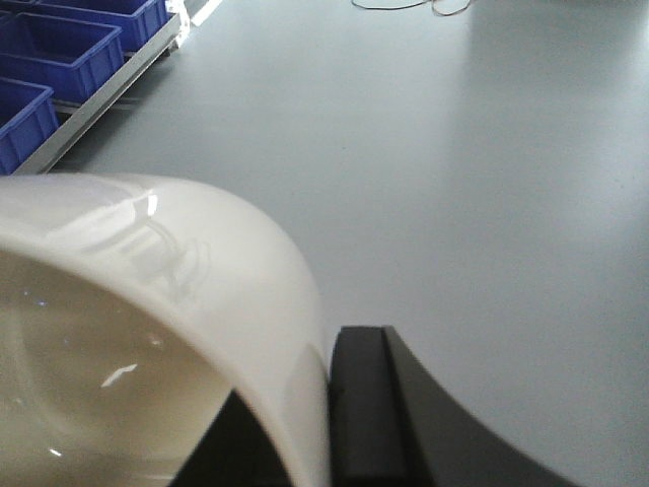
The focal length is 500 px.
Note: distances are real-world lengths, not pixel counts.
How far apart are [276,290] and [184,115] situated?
222.5 centimetres

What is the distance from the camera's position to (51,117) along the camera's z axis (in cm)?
176.2

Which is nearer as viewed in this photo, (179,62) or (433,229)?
(433,229)

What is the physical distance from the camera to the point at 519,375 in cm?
114.9

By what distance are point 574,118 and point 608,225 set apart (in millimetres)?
552

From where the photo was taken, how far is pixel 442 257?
142.8cm

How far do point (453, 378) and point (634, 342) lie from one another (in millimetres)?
428

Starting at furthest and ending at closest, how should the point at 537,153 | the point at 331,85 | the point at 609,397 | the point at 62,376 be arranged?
the point at 331,85 > the point at 537,153 > the point at 609,397 > the point at 62,376

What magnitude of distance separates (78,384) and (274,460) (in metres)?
0.098

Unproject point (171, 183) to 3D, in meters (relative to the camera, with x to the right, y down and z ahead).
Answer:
(-0.035, -0.010, 0.116)

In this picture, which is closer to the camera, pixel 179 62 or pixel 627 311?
pixel 627 311

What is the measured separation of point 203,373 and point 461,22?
267.0cm

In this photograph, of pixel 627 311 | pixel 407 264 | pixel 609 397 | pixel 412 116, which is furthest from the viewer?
pixel 412 116

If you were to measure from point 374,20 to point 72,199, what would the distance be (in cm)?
278.5

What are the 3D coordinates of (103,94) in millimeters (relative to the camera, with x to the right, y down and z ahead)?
(-873, -517, 2000)

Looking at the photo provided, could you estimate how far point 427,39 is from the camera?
242.0cm

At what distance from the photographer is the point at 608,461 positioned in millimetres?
1004

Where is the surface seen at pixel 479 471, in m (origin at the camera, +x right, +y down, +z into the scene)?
(0.020, 0.032, 0.065)

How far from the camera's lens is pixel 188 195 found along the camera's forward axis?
11.4cm

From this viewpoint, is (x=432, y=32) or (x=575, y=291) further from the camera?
(x=432, y=32)

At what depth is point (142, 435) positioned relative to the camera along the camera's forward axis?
0.492 ft

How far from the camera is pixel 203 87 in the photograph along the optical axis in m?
2.349

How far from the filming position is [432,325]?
127.2 centimetres
